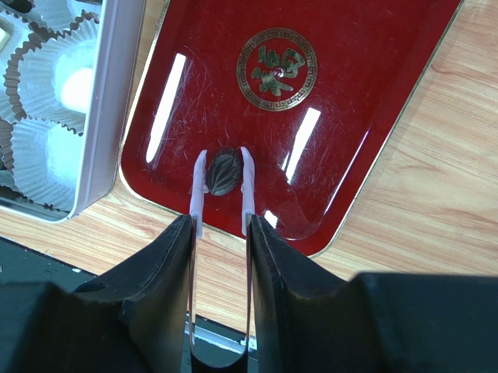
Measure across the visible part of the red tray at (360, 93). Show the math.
Actual span ≈ 16.7 cm
Edges: (155, 51), (391, 130)
Apparent span = √((391 - 155)² + (130 - 51)²) = 249 px
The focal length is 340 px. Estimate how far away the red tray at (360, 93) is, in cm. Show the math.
Depth = focal length × actual span / apparent span = 340 × 16.7 / 249 = 22.8 cm
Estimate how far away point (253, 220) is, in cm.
13.3
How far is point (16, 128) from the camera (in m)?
0.234
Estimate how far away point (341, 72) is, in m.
0.228
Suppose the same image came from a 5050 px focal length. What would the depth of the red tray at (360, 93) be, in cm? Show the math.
Depth = focal length × actual span / apparent span = 5050 × 16.7 / 249 = 338.7 cm
